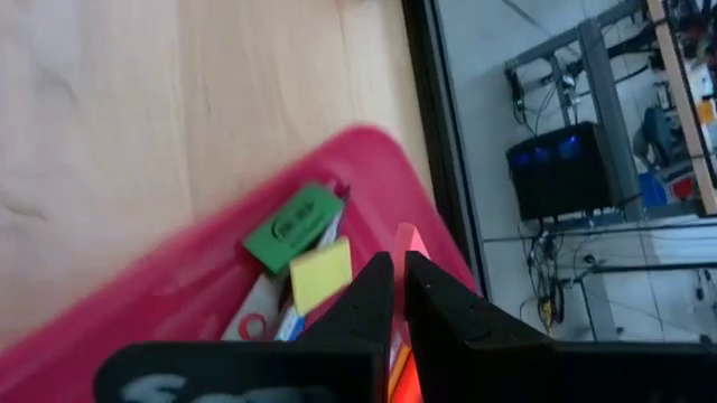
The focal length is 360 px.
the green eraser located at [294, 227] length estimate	46 millimetres
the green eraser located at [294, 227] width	21 millimetres
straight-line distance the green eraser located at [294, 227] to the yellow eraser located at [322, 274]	23 millimetres
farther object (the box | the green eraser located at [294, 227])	The green eraser
